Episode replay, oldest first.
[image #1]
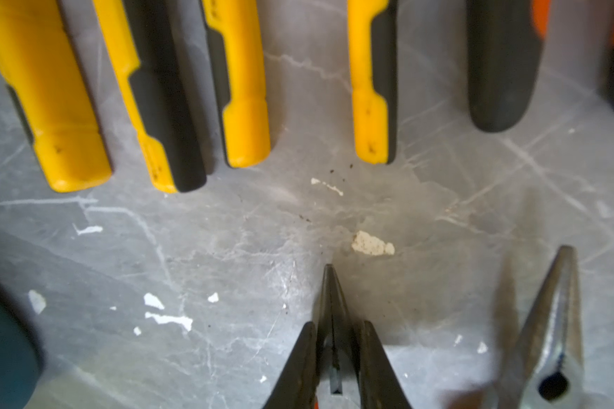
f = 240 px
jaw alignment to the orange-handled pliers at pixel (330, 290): left: 1 mm, up: 21 mm
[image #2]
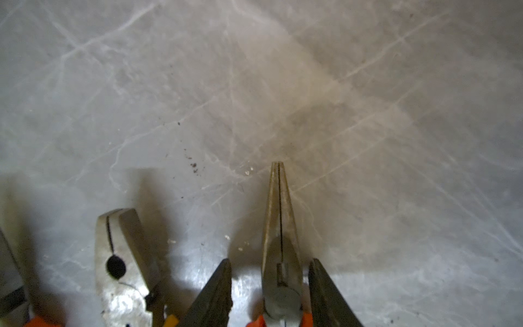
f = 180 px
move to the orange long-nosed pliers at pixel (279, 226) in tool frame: right: 5 mm, up: 30 mm, back: 3 mm
